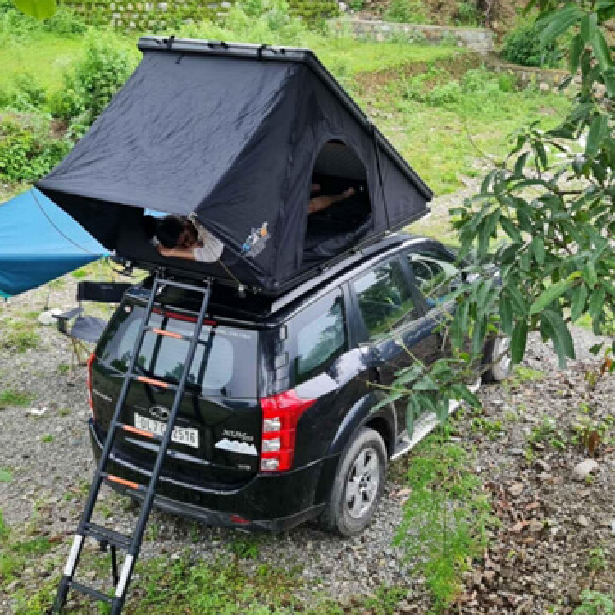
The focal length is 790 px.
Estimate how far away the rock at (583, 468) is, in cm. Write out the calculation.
Edges: (572, 477), (596, 461)
Real size ≈ 22.0 cm
Size in pixels = √((596 - 572)² + (477 - 461)²) = 29 px
Depth = focal length × real size / size in pixels = 790 × 22.0 / 29 = 599.3 cm
